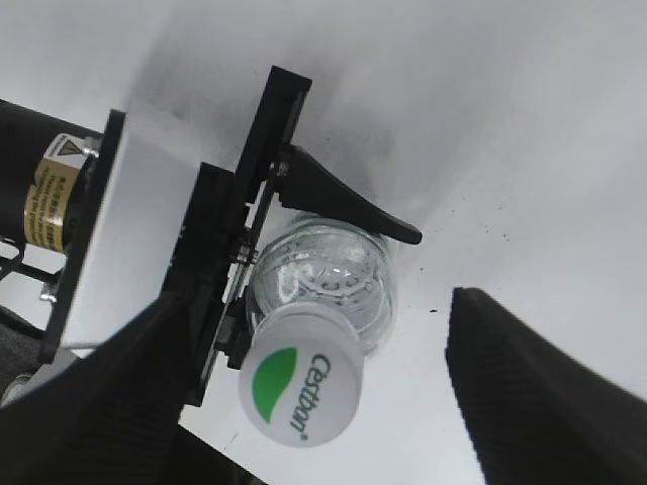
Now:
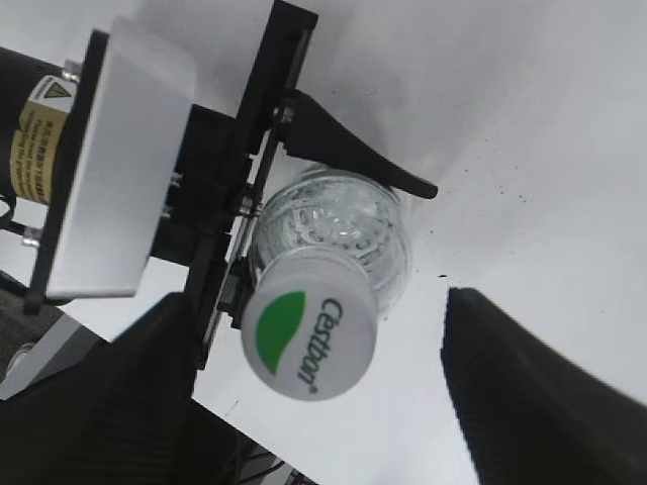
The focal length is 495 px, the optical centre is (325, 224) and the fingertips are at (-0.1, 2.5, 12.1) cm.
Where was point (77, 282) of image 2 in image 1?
[90, 335]
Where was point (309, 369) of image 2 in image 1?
[301, 418]
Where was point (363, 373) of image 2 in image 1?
[349, 421]
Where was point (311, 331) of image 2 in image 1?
[302, 384]
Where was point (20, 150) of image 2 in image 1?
[34, 203]
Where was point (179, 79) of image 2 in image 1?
[187, 152]
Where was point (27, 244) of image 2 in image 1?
[45, 299]
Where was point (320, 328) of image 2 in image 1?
[310, 381]
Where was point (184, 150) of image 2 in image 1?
[190, 211]
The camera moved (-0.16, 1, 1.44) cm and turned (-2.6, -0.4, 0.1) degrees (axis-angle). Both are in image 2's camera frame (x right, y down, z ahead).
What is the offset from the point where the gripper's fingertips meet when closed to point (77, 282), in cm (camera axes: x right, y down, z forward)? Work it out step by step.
Same point in image 1: (90, 335)
Lens distortion: small
With the camera's turn undone = (90, 335) rotated by (2.6, 0.4, -0.1) degrees = (96, 312)
Disparity in y = 312 − 282 = 30 px
Pixels from centre = 312 − 224 = 88 px
Depth = (focal length × move down − pixels from centre × move ahead) / disparity = (495 × 1 − 88 × 1.44) / 30 = (495 − 126.72) / 30 = 368.28 / 30 = 12.3 cm
Right of the camera = (x − centre x) × depth / focal length = (77 − 325) × 12.3 / 495 = -6.2 cm
Down from the camera = (y − centre y) × depth / focal length = (282 − 224) × 12.3 / 495 = 1.4 cm
From the fingertips = (right, down, depth) − fingertips = (-6.2, 1.4, 12.3) − (-0.1, 2.5, 12.1) = (-6.1, -1.1, 0.2) cm
If I closed now, would that point be between the fingertips? no
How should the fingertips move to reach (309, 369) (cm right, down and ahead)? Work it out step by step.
Same point in image 1: (301, 418)
Lens distortion: small
With the camera's turn undone = (301, 418) rotated by (2.6, 0.4, -0.1) degrees = (305, 393)
Disparity in y = 393 − 369 = 24 px
Pixels from centre = 393 − 224 = 169 px
Depth = (focal length × move down − pixels from centre × move ahead) / disparity = (495 × 1 − 169 × 1.44) / 24 = (495 − 243.36) / 24 = 251.64 / 24 = 10.5 cm
Right of the camera = (x − centre x) × depth / focal length = (309 − 325) × 10.5 / 495 = -0.3 cm
Down from the camera = (y − centre y) × depth / focal length = (369 − 224) × 10.5 / 495 = 3.1 cm
From the fingertips = (right, down, depth) − fingertips = (-0.3, 3.1, 10.5) − (-0.1, 2.5, 12.1) = (-0.2, 0.6, -1.6) cm
If I closed now, would that point be between the fingertips? yes
